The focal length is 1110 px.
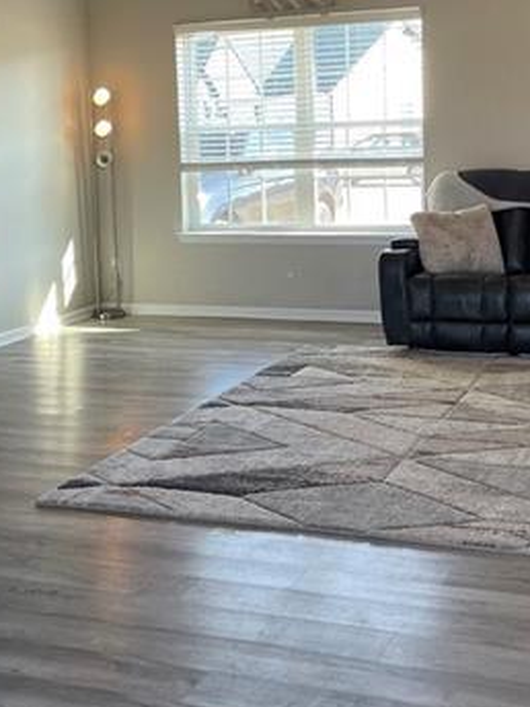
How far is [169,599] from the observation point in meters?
3.41

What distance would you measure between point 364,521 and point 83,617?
1103 millimetres

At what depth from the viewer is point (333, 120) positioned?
7.72 m

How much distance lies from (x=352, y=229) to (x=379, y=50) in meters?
1.26

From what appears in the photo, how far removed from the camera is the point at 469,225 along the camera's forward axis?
6.72 m

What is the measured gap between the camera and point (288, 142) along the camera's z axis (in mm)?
7878

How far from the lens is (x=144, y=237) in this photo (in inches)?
327

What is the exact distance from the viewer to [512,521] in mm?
3927

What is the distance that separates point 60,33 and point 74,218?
1346mm

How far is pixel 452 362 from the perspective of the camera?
641 centimetres

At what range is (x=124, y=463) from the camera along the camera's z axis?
4.63 metres

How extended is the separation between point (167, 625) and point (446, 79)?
5.04 meters

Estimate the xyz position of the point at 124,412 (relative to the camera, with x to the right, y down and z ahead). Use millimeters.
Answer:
(-692, 279, 5501)

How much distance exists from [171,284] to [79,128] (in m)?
1.35

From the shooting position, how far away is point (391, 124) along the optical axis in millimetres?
7580

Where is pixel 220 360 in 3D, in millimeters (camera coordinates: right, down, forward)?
(-263, 34, 6620)

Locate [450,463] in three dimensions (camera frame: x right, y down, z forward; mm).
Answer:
(745, 432, 4566)

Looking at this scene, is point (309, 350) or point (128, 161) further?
point (128, 161)

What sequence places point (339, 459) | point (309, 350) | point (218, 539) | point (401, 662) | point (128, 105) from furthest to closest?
point (128, 105) → point (309, 350) → point (339, 459) → point (218, 539) → point (401, 662)

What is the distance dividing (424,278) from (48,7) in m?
3.30

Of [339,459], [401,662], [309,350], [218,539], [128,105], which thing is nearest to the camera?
[401,662]

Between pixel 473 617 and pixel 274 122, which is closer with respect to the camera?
pixel 473 617

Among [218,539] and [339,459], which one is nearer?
[218,539]
